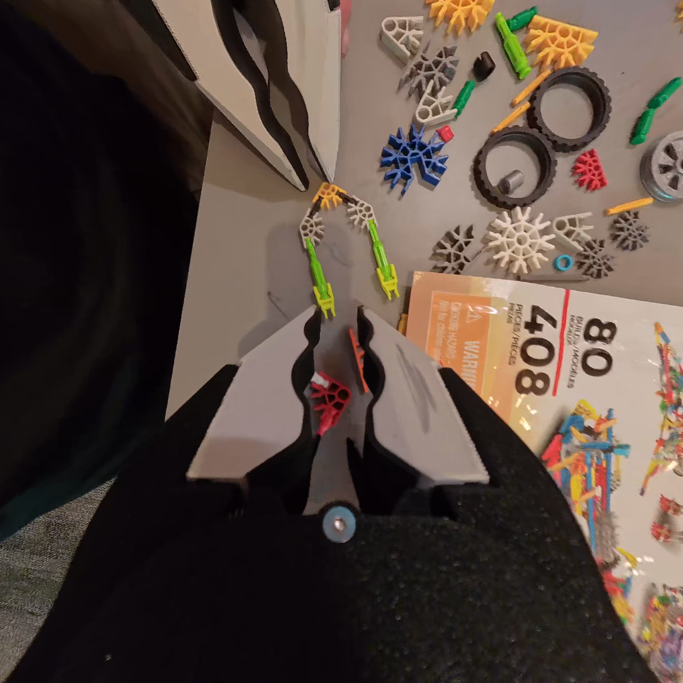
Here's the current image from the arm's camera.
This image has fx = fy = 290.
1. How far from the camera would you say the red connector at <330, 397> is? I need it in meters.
around 0.169 meters
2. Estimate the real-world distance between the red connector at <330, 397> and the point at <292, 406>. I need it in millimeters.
around 91 millimeters
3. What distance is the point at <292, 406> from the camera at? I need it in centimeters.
around 8.0 centimeters
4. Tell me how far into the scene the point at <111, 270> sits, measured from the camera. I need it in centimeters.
around 16.7 centimeters
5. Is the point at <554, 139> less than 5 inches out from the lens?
no
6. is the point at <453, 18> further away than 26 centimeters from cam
no
